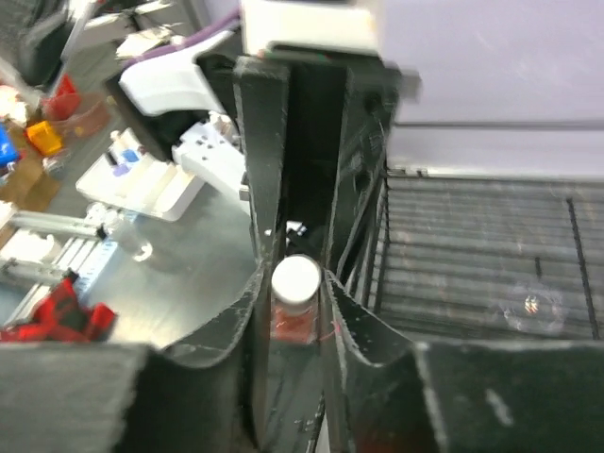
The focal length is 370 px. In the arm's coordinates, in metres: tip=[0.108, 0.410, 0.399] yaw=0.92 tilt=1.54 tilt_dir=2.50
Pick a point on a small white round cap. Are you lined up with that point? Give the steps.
Small white round cap: at (296, 276)
Going straight down, the gripper lands at: (357, 438)
Offset right in the image ≈ 0.004 m
Offset up in the image ≈ -0.011 m, ignoring height (the point only appears above the landing spot because of the viewpoint)
Image right, in the arm's axes = (cos(yaw), sin(yaw)) = (cos(0.92), sin(0.92)) = (0.606, 0.796)
Image up, in the arm's axes = (-sin(yaw), cos(yaw)) = (-0.796, 0.606)
Move = offset right × image right + offset up × image up = 0.004 × (0.606, 0.796) + (-0.011) × (-0.796, 0.606) = (0.011, -0.003) m
Goal = tip + move = (0.108, 0.410) + (0.011, -0.003) = (0.119, 0.407) m
Length of the move = √(0.011² + (-0.003)²) = 0.011 m
Lined up (within 0.02 m)? 0.011 < 0.02, so yes
